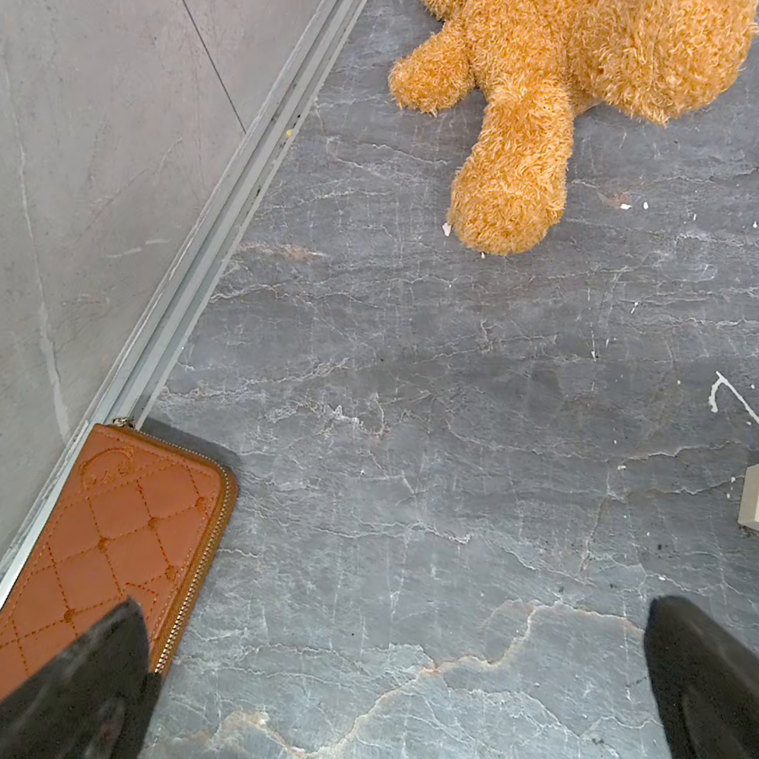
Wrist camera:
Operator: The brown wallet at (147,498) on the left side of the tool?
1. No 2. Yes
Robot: 2.
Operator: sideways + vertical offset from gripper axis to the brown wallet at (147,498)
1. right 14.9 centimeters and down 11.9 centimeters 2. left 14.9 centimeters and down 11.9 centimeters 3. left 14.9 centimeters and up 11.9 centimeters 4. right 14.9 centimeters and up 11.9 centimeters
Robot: 2.
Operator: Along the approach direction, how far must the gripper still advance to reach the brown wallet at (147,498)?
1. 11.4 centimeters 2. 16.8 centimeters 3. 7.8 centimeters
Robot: 2.
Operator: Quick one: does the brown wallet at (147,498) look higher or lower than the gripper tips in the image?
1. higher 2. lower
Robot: 1.
